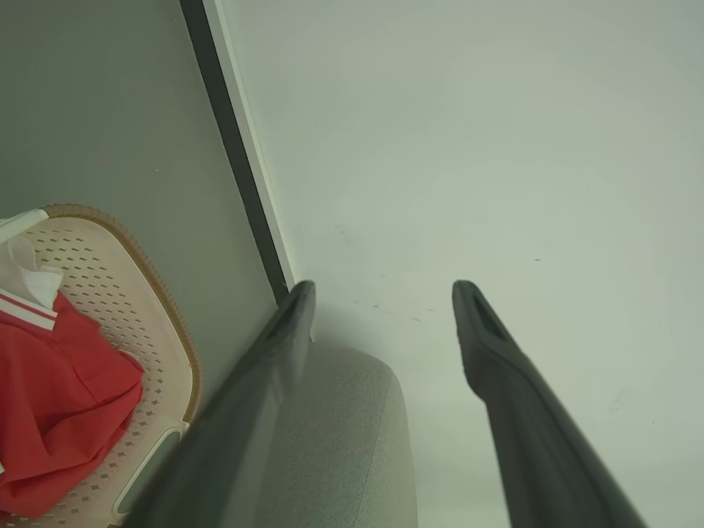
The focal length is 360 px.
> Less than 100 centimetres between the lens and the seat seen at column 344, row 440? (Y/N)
Y
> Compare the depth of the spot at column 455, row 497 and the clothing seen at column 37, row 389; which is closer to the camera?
the clothing seen at column 37, row 389
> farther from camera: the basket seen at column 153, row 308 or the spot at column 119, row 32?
the spot at column 119, row 32
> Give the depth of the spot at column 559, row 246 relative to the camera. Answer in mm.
634 millimetres
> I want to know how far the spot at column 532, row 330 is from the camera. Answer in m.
0.742 metres
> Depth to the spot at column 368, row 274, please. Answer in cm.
75.9 centimetres
